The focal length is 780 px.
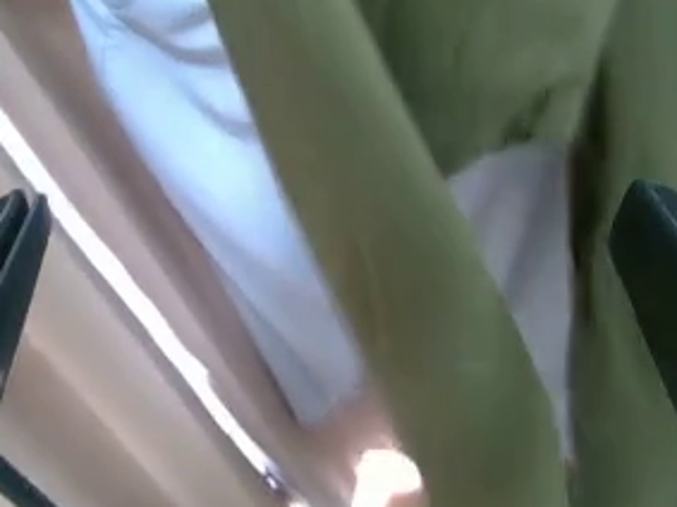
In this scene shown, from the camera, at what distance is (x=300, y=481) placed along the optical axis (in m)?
1.154

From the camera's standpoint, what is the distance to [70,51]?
68.7cm

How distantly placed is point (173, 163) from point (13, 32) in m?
0.182

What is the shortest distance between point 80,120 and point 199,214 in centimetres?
14.4

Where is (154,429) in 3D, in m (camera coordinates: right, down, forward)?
(-0.236, 0.224, 0.977)

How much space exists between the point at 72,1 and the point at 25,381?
1.402 feet

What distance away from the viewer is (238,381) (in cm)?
97.4

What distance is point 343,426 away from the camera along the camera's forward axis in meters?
1.142

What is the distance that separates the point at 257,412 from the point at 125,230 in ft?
1.157

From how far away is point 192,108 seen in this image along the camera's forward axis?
70.1 centimetres

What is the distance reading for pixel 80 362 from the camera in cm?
88.1

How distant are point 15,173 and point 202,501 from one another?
0.590m

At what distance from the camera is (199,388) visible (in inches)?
37.87

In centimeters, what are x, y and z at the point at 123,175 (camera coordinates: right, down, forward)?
(-21.3, -7.6, 75.3)

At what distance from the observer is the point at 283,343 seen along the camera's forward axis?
2.944 feet

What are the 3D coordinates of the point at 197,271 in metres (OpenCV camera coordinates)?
(-0.158, 0.020, 0.856)

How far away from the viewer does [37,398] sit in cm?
87.0
